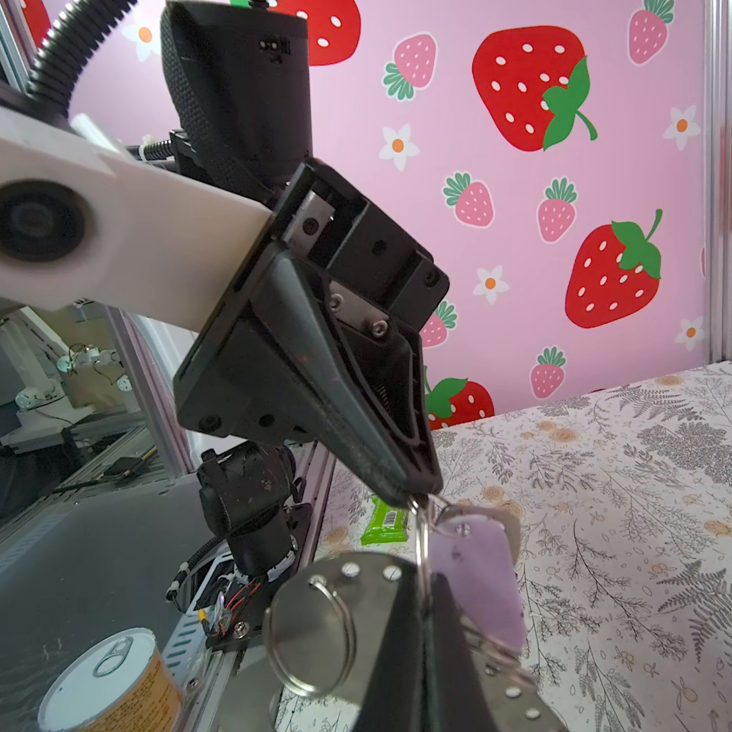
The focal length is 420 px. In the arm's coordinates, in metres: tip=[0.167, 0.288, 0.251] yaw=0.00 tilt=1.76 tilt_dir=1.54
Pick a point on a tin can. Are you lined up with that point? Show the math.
Tin can: at (111, 701)
Going straight down, the gripper lands: below the picture
Gap right in the picture ≈ -0.254 m
Gap up in the picture ≈ 0.150 m
Picture right, in the arm's axes = (cos(yaw), sin(yaw)) = (cos(0.00), sin(0.00)) = (1.000, 0.000)
Picture up, in the arm's axes = (-sin(yaw), cos(yaw)) = (0.000, 1.000)
Move = gap right × picture right + gap up × picture up = -0.254 × (1.000, 0.000) + 0.150 × (0.000, 1.000) = (-0.254, 0.150) m
Goal = tip + move = (0.167, 0.288) + (-0.254, 0.150) = (-0.087, 0.438) m
Distance to move = √((-0.254)² + 0.150²) = 0.295 m
Lined up (within 0.02 m)? 0.295 ≥ 0.02, so no
